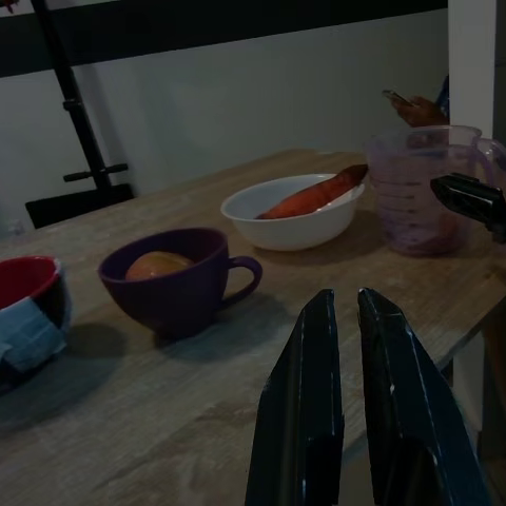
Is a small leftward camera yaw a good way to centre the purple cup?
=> Yes.
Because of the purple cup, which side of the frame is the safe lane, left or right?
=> Right.
